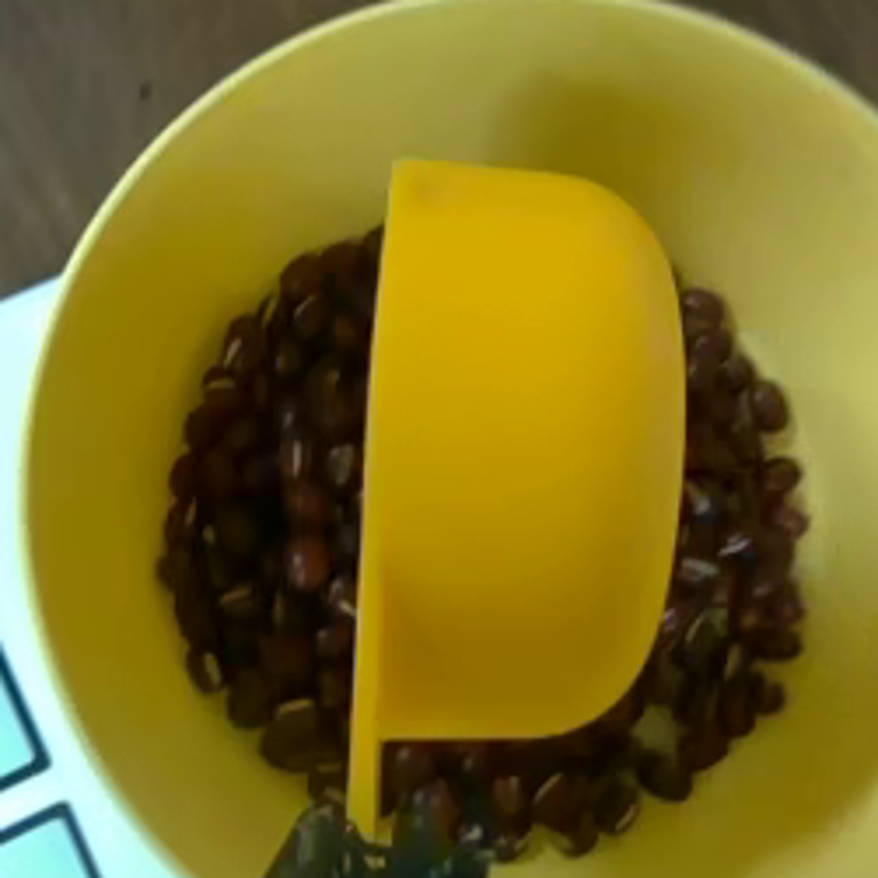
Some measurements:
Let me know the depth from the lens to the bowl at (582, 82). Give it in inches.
5.8 inches
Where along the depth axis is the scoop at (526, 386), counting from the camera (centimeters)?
10.7 centimeters
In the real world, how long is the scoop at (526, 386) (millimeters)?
58 millimeters
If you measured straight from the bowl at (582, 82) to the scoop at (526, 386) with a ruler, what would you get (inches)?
2.4 inches
